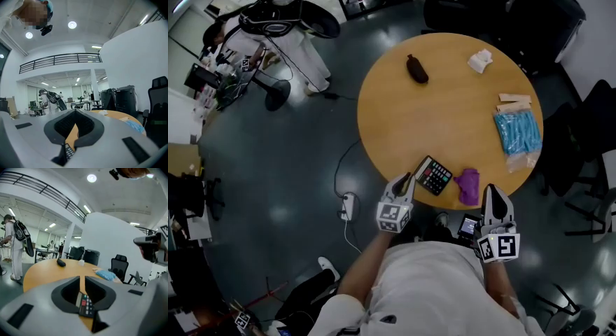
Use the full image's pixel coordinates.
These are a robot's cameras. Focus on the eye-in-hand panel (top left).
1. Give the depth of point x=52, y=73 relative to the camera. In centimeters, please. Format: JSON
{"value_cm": 235}
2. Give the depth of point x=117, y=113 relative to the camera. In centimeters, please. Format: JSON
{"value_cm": 62}
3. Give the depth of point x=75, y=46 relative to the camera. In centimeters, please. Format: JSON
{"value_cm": 320}
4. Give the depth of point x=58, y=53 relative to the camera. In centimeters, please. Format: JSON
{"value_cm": 275}
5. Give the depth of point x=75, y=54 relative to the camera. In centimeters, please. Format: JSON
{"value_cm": 293}
